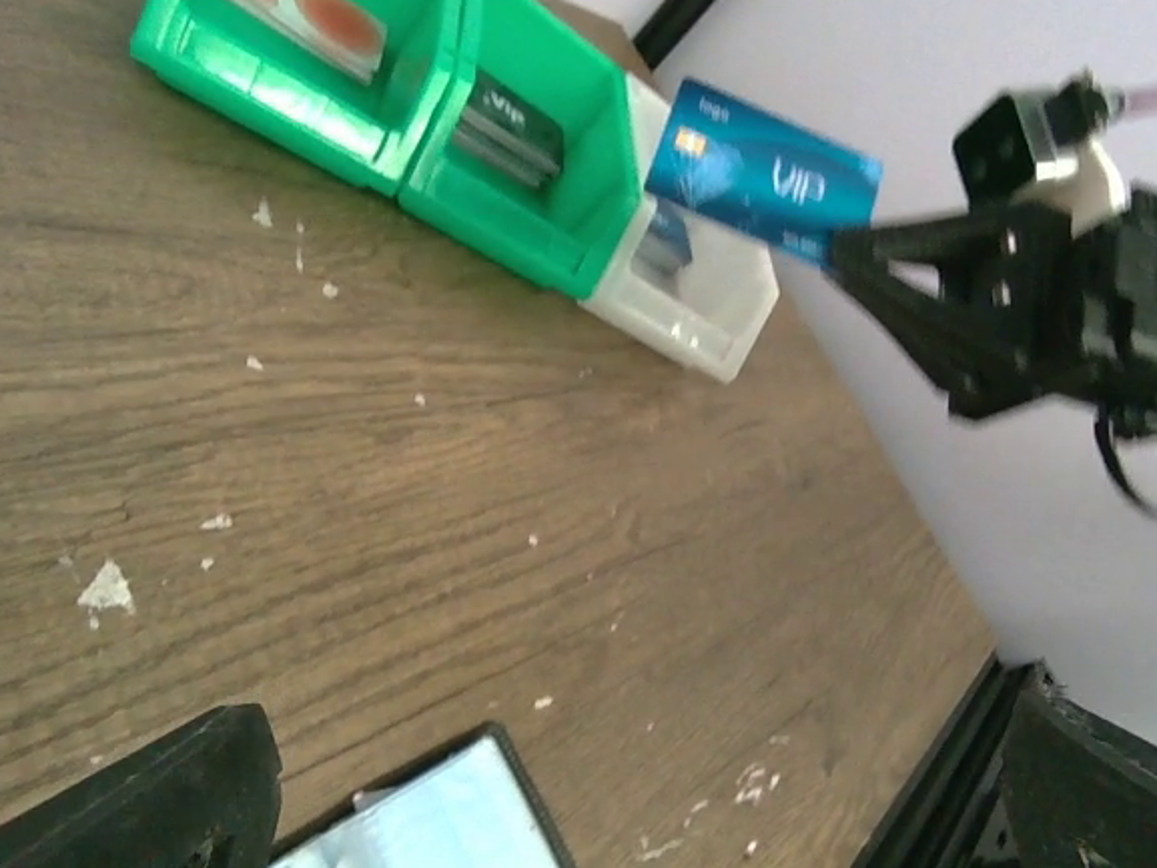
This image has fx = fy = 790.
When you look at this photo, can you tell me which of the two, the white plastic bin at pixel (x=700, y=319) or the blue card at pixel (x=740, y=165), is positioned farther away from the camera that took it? The white plastic bin
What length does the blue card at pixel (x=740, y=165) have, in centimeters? 8.2 cm
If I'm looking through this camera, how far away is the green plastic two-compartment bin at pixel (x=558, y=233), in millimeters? 437 mm
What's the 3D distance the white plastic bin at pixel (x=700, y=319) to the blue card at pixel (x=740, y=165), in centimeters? 21.7 cm
